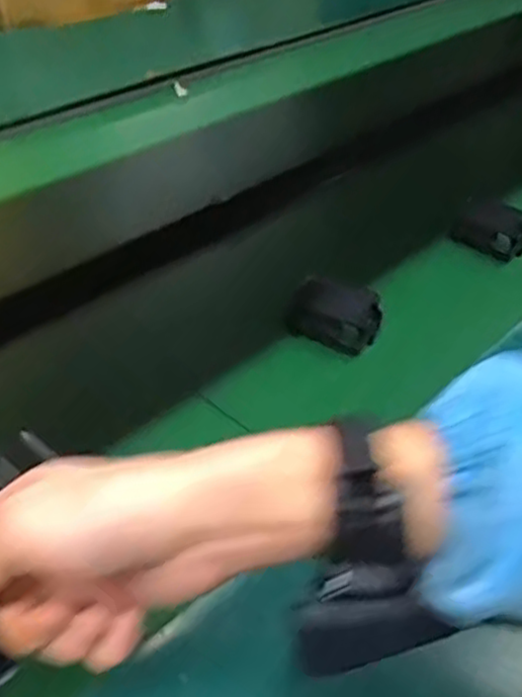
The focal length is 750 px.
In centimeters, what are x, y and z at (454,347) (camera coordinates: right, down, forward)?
(18.9, -0.1, 72.6)

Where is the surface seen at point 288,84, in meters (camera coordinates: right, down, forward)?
(0.045, -0.422, 1.201)

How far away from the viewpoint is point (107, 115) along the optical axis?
1034 mm

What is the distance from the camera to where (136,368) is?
81.3cm

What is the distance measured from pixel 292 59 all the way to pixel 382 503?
1.017 metres

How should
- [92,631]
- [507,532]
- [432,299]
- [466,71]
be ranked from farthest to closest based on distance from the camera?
[466,71]
[432,299]
[92,631]
[507,532]

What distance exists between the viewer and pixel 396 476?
0.946 feet

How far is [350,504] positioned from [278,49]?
997 mm

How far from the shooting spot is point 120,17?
1.345m

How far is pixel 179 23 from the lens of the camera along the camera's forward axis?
1.480m

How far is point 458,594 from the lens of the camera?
0.285 meters

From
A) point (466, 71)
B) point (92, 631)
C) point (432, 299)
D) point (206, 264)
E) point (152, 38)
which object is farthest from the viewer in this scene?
point (152, 38)

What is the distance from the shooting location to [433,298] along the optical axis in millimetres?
716

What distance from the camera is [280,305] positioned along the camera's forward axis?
83.2cm

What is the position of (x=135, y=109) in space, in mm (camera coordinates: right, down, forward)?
(-171, -325, 1038)

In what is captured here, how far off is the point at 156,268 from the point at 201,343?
9.4 centimetres

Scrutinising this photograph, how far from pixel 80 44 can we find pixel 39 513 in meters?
1.179

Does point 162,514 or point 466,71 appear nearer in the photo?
point 162,514

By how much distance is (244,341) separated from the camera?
0.831 metres

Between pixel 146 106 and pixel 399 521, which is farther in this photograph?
pixel 146 106

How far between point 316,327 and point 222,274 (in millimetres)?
218

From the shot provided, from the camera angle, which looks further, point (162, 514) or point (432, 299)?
point (432, 299)

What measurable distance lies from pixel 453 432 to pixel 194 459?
103 mm
